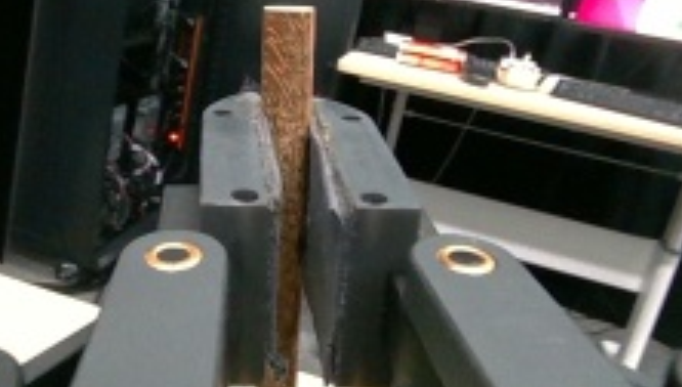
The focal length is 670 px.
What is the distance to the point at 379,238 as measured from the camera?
0.08 m

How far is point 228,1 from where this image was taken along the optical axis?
1956mm

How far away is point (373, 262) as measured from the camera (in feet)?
0.27

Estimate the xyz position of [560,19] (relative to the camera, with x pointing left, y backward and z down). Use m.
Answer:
(-0.535, -1.735, -0.434)

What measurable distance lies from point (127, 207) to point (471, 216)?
960 millimetres

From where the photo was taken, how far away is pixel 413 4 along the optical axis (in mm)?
1903

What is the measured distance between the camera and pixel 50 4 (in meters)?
1.45

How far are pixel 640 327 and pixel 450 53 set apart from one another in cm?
88.5

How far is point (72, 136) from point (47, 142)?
66mm

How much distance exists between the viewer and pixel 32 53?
54.04 inches

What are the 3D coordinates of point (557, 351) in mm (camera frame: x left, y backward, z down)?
(-18, -63, 14)

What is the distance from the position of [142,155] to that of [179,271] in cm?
194.2

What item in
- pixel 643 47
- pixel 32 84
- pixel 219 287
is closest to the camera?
pixel 219 287

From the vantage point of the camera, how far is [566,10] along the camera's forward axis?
5.652 feet

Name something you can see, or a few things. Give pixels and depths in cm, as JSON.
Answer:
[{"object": "wooden stick", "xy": [284, 87], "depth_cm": 9.6}]

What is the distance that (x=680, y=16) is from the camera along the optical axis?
1.64 m

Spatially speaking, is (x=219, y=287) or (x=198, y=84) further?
(x=198, y=84)

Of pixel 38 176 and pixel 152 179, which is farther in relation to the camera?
pixel 152 179
